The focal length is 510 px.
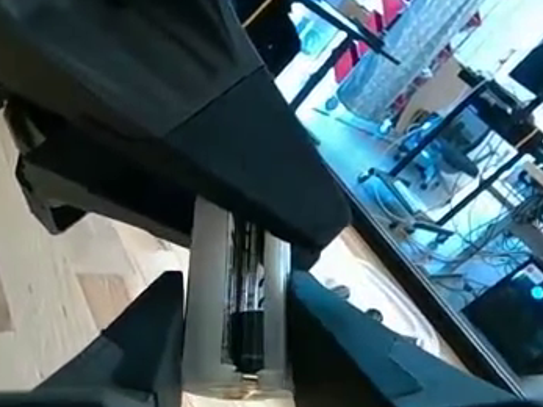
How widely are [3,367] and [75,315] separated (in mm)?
50

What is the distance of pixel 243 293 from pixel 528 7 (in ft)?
14.232

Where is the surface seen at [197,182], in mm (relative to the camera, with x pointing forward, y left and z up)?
(97, 14, 4)

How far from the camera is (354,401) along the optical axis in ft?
0.226

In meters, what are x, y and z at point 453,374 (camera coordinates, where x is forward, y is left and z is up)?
(0.067, -0.022, -0.022)

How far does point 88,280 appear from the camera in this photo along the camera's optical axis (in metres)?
0.270

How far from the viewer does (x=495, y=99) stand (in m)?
3.242

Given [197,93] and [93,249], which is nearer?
[197,93]

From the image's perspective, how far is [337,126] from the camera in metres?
3.706

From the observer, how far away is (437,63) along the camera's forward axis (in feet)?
12.279

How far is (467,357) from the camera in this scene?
0.534m

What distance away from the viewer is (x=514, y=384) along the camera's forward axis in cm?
53.9

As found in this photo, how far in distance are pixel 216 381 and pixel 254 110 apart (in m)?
0.051

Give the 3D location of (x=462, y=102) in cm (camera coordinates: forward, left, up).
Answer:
(338.5, -117.6, 63.2)

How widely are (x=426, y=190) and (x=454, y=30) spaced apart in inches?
46.12

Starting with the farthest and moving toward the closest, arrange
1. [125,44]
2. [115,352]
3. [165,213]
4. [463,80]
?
[463,80] > [165,213] > [125,44] > [115,352]

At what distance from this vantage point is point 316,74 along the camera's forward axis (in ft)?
11.790

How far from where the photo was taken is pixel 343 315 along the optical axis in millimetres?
85

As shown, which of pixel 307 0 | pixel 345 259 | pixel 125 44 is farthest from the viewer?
pixel 307 0

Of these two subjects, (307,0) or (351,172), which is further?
(351,172)

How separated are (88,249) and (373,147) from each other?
348.0cm

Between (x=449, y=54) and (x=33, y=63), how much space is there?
398.8 cm

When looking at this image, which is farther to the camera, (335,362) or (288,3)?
(288,3)
